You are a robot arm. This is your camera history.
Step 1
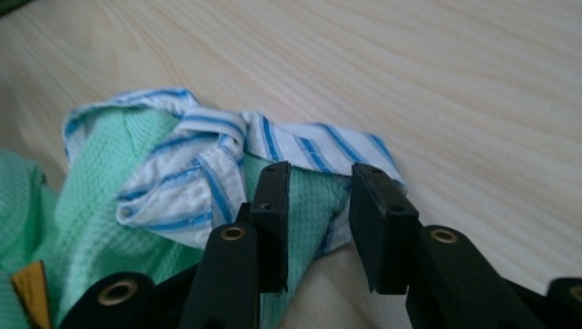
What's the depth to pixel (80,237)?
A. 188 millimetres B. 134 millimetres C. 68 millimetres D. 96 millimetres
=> D.
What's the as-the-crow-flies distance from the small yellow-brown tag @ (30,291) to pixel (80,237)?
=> 23 millimetres.
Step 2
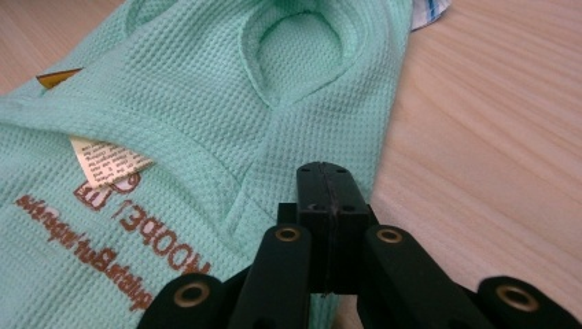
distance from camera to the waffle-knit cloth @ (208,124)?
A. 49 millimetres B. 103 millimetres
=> B.
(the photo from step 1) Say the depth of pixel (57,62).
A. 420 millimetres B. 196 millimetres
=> B.
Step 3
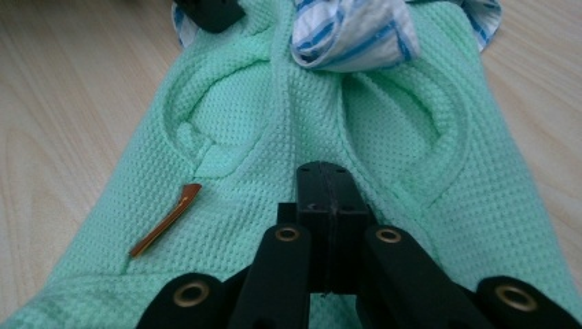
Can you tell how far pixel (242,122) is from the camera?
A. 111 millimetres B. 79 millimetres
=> A.
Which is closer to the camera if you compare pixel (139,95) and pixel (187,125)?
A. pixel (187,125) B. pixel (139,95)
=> A.
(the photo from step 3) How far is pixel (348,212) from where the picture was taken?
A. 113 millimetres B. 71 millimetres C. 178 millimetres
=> B.
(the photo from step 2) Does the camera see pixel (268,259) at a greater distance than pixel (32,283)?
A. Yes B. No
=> B.
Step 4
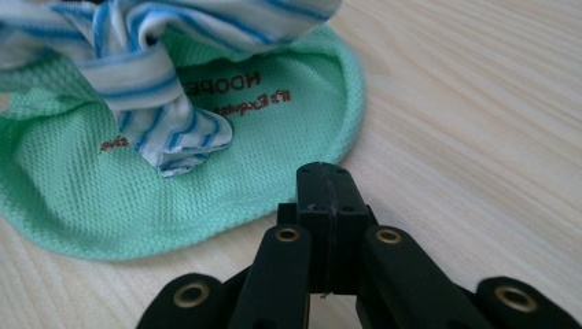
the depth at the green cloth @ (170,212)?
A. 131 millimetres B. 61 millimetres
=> A.
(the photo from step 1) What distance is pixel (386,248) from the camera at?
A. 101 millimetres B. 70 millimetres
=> B.
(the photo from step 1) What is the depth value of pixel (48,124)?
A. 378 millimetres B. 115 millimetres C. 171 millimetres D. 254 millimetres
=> C.
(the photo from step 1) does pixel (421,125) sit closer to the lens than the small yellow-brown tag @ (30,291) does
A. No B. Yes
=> A.
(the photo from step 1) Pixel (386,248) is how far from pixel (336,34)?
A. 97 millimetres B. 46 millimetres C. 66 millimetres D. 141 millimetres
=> D.
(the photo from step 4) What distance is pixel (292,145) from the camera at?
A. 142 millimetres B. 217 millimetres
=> A.
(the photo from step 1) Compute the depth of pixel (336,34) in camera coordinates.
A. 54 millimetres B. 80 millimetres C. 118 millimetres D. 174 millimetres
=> D.
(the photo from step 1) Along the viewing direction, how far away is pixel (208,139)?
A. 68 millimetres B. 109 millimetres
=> B.
